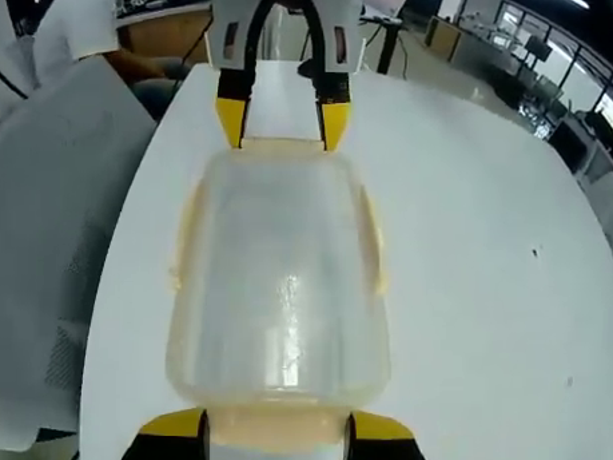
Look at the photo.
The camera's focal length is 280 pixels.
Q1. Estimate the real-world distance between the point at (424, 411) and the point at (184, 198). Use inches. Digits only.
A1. 13.0

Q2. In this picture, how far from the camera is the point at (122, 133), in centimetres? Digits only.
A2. 31.6

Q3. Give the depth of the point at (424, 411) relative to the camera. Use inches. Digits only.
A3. 7.9

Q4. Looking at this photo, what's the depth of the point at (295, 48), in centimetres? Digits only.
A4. 215.2

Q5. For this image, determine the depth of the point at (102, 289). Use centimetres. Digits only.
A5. 22.1

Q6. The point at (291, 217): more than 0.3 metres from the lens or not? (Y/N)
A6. N.

